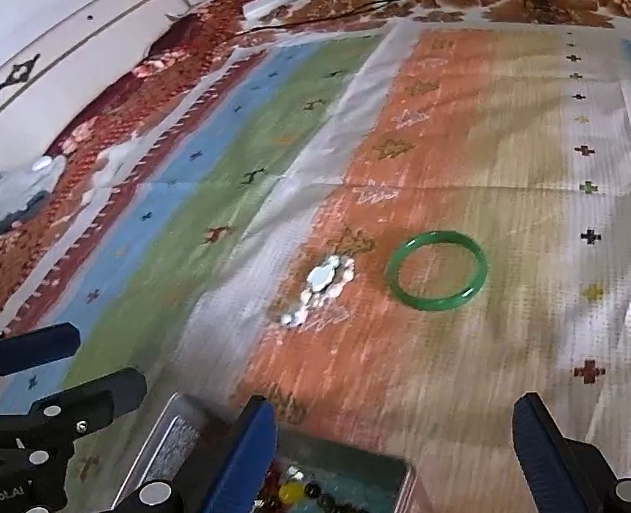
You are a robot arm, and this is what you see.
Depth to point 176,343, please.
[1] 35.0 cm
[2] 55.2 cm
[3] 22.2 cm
[1] 35.0 cm
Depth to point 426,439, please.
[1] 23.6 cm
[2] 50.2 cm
[1] 23.6 cm
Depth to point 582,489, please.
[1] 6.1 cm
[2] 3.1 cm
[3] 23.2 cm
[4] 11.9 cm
[1] 6.1 cm
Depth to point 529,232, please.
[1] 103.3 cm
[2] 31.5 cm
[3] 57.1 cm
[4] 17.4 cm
[2] 31.5 cm
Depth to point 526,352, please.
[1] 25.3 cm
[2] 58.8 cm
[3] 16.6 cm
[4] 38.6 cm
[1] 25.3 cm
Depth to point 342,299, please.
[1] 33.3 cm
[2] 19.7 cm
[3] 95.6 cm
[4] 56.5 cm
[1] 33.3 cm
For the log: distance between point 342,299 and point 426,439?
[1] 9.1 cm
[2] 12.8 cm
[2] 12.8 cm
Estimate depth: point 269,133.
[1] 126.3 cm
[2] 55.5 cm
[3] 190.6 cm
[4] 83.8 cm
[2] 55.5 cm
